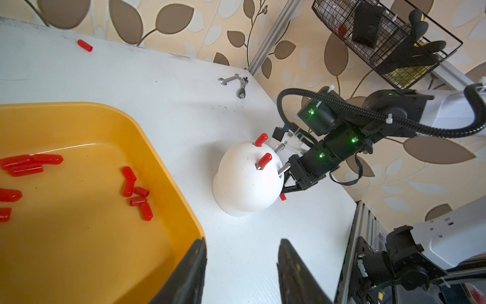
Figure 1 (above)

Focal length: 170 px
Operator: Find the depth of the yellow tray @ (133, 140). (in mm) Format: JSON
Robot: {"answer_mm": 240}
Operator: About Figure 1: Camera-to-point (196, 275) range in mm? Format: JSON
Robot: {"answer_mm": 76}
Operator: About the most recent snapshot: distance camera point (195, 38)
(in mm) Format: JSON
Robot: {"answer_mm": 547}
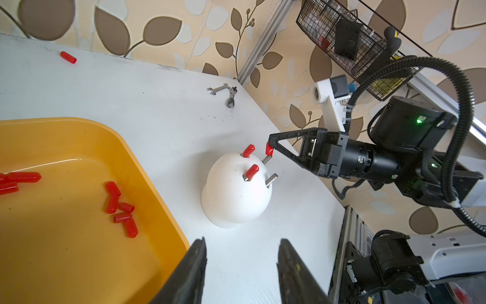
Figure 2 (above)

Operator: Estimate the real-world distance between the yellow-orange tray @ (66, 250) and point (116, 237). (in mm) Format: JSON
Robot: {"answer_mm": 45}
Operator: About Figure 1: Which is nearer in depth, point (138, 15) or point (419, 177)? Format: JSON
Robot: {"answer": "point (138, 15)"}
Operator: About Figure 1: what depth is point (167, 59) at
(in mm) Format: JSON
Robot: {"answer_mm": 483}
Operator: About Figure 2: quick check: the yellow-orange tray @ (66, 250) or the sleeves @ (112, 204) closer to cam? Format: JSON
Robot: {"answer": "yellow-orange tray"}
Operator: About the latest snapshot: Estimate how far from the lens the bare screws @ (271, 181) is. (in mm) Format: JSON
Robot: {"answer_mm": 274}
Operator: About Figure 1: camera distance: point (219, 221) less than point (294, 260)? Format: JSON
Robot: {"answer": false}
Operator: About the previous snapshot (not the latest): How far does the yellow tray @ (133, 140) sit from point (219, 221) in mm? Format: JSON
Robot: {"answer_mm": 180}
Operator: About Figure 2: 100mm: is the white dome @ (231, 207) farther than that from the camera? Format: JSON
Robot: {"answer": true}
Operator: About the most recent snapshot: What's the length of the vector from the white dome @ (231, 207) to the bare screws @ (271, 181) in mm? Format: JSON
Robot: {"answer_mm": 75}
